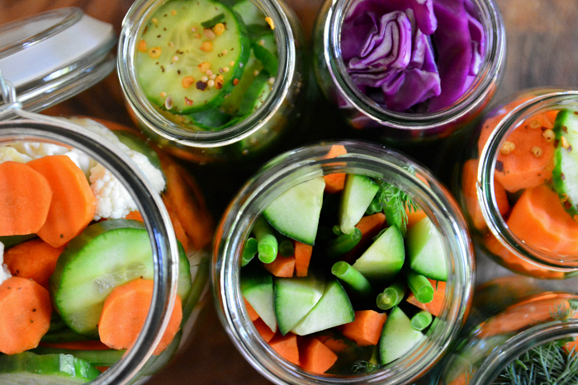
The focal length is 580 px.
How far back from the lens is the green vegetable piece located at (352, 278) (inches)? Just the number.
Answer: 8.4
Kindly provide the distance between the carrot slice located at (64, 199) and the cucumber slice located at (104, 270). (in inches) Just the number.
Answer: 1.2
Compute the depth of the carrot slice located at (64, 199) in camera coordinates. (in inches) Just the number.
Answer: 7.8
